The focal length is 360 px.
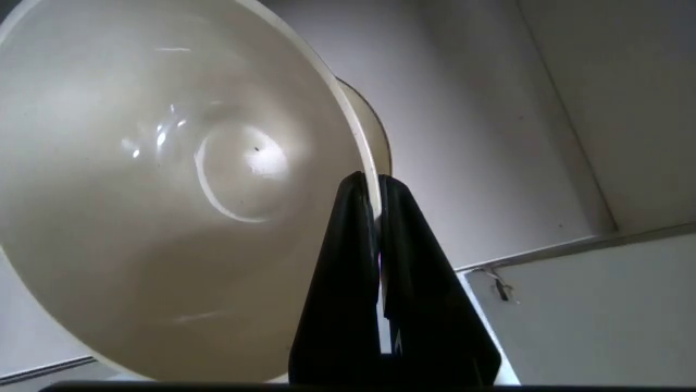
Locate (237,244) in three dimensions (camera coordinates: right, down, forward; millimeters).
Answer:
(-54, 25, 177)

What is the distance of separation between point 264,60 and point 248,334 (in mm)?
114

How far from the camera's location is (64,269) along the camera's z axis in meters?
0.14

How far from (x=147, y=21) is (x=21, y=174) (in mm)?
78

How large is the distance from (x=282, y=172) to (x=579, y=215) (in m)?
0.16

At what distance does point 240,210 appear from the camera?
0.18 m

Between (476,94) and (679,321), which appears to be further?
(476,94)

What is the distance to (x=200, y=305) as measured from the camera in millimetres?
163

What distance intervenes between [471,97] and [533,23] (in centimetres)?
6.2

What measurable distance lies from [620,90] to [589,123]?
29 mm

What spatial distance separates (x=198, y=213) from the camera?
17.8 centimetres

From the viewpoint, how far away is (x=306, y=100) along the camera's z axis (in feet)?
0.47

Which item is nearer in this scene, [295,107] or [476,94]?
[295,107]

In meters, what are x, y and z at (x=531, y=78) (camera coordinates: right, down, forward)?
(0.116, -0.073, 0.222)

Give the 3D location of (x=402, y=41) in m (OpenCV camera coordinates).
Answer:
(0.038, -0.102, 0.238)

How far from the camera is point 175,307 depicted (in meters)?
0.16

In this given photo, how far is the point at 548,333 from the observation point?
11.42 inches

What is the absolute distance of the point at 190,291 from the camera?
0.544 ft

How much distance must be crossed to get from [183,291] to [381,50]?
0.19 meters

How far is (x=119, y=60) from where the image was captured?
143mm

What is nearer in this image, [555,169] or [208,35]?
[208,35]
